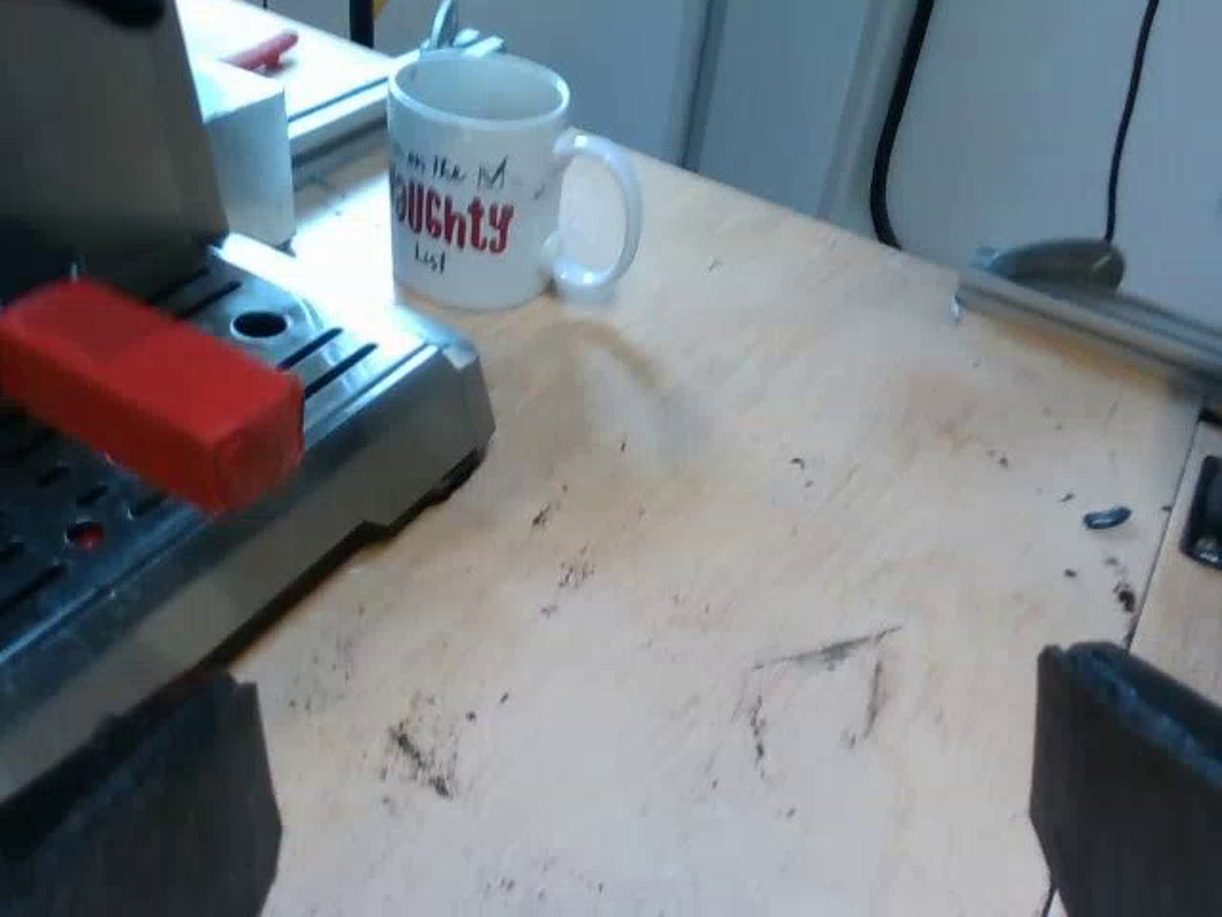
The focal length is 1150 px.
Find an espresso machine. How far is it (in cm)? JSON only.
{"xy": [128, 583], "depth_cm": 32.2}
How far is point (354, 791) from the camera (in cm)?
34.6
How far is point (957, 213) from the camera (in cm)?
133.0
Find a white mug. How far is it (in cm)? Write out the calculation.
Location: (485, 144)
Opposite edges: (511, 55), (518, 302)
Span in pixels = sqrt((518 - 511)**2 + (302 - 55)**2) = 247 px
Physical span ~ 11.8 cm
Depth = focal length * physical span / span in pixels = 1150 * 11.8 / 247 = 54.9 cm
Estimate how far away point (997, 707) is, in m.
0.41
